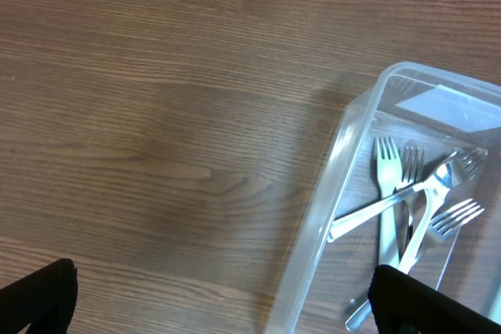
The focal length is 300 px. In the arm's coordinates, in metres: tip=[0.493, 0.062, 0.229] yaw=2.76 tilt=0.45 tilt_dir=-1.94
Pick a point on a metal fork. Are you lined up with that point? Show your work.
Metal fork: at (445, 224)
Going straight down, the gripper lands at: (226, 198)
Error right in the image ≈ 0.239 m
Error up in the image ≈ -0.024 m
Image right, in the arm's axes = (cos(yaw), sin(yaw)) = (cos(2.76), sin(2.76)) = (-0.928, 0.372)
Image up, in the arm's axes = (-sin(yaw), cos(yaw)) = (-0.372, -0.928)
Move = error right × image right + error up × image up = 0.239 × (-0.928, 0.372) + (-0.024) × (-0.372, -0.928) = (-0.213, 0.111) m
Target = tip + move = (0.493, 0.062) + (-0.213, 0.111) = (0.280, 0.173) m
Distance to move = √((-0.213)² + 0.111²) = 0.240 m
Lined up (within 0.02 m)? 0.240 ≥ 0.02, so no
